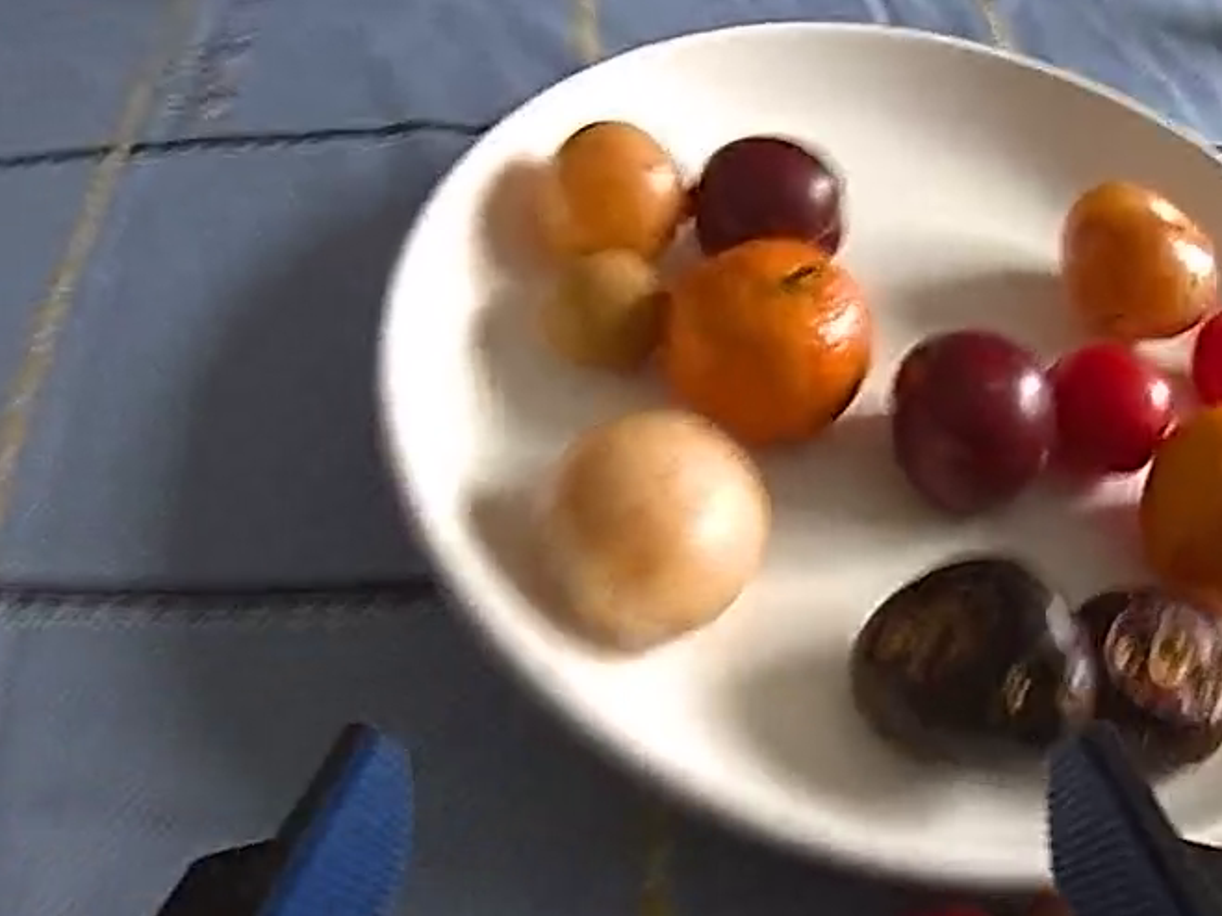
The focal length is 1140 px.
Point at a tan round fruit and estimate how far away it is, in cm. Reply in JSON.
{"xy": [653, 503], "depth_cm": 21.1}
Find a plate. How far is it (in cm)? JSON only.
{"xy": [963, 152], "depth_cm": 33.2}
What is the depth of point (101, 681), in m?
0.22
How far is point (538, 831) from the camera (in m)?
0.21
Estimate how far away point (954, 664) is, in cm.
20.2
